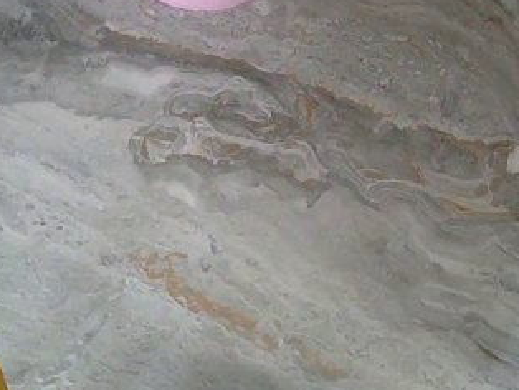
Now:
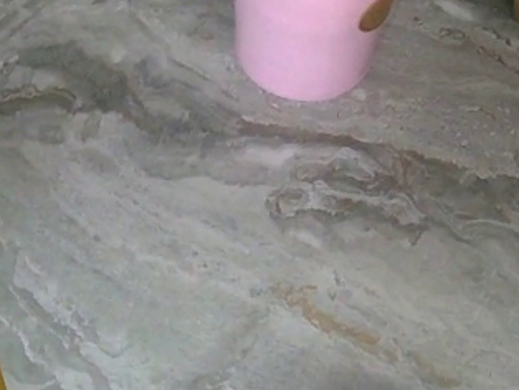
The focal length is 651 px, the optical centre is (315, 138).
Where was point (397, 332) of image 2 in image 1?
[281, 314]
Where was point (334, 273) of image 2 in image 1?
[210, 238]
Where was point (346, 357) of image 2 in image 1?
[216, 344]
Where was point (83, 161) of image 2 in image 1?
out of view
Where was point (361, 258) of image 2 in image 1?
[245, 221]
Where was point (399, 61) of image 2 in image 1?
out of view
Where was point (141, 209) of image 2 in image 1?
out of view
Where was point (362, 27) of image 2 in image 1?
out of view
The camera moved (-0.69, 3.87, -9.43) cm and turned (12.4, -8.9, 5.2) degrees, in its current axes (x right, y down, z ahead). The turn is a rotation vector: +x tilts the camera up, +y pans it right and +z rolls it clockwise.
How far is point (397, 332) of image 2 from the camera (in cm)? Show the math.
Match in image 1: (281, 314)
Lens distortion: small
With the camera's turn undone = (281, 314) rotated by (-12.4, 8.9, -5.2) degrees = (409, 477)
Shift in y = 477 - 332 = 145 px
Pixels from centre = 477 - 138 = 339 px
Depth = (focal length * move down - pixels from centre * move ahead) / shift = (651 * 3.87 - 339 * (-9.43)) / 145 = (2519.37 - (-3196.77)) / 145 = 5716.14 / 145 = 39.4 cm
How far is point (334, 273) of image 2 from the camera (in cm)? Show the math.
Match in image 1: (210, 238)
Lens distortion: small
With the camera's turn undone = (210, 238) rotated by (-12.4, 8.9, -5.2) degrees = (326, 393)
Shift in y = 393 - 273 = 120 px
Pixels from centre = 393 - 138 = 255 px
Depth = (focal length * move down - pixels from centre * move ahead) / shift = (651 * 3.87 - 255 * (-9.43)) / 120 = (2519.37 - (-2404.65)) / 120 = 4924.02 / 120 = 41.0 cm
